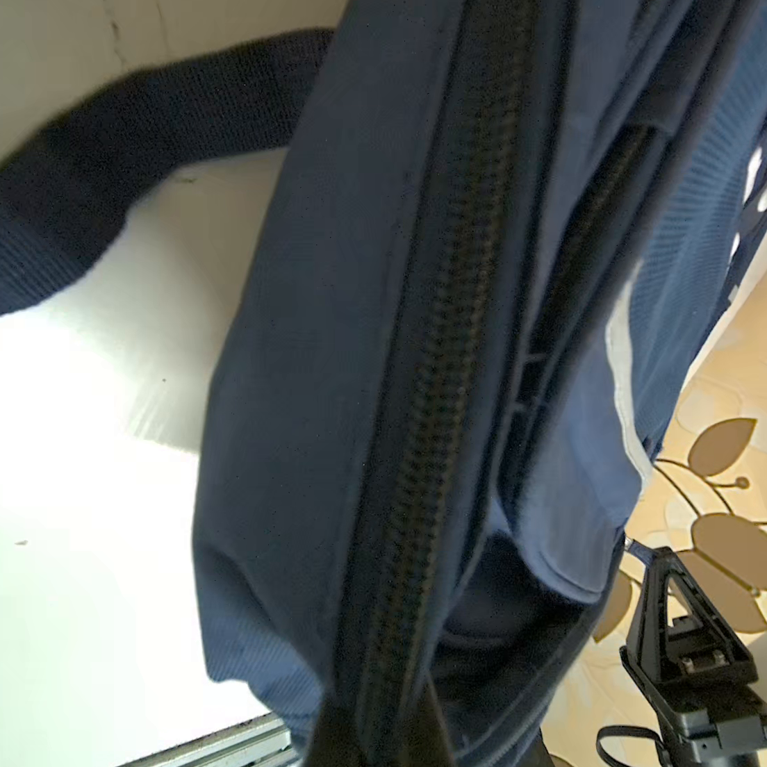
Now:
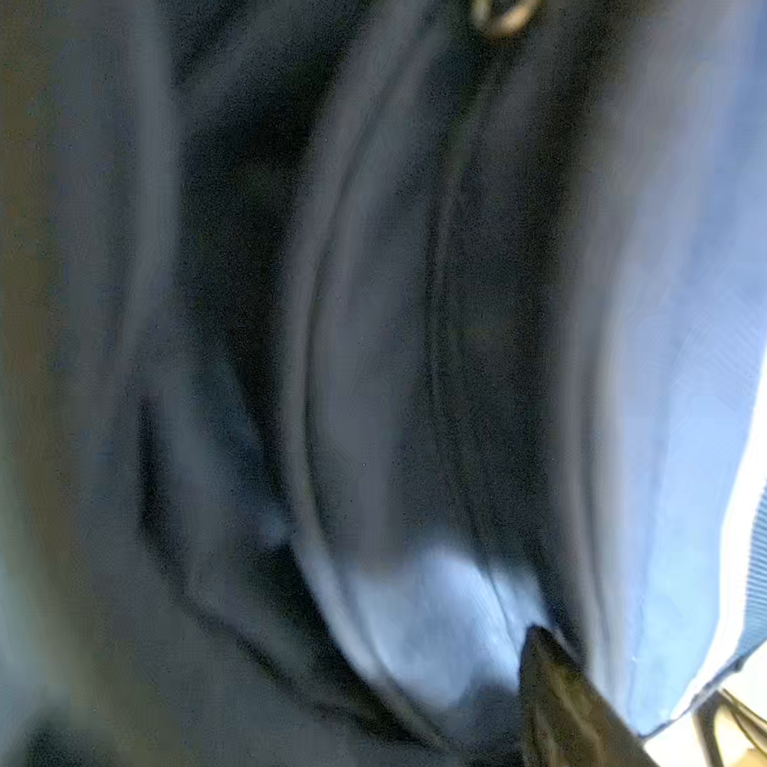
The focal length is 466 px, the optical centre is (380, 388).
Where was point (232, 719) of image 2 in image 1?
moved
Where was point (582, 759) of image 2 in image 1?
on the gripper
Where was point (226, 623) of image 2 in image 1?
moved
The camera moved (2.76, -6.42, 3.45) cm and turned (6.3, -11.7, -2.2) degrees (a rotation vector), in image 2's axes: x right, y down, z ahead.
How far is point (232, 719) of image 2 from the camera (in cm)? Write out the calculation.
Match in image 1: it moved, so can't triangulate
Depth: about 8.0 cm
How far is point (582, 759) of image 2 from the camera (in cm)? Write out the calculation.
Match in image 1: it moves with the camera, so can't triangulate
Depth: about 6.5 cm
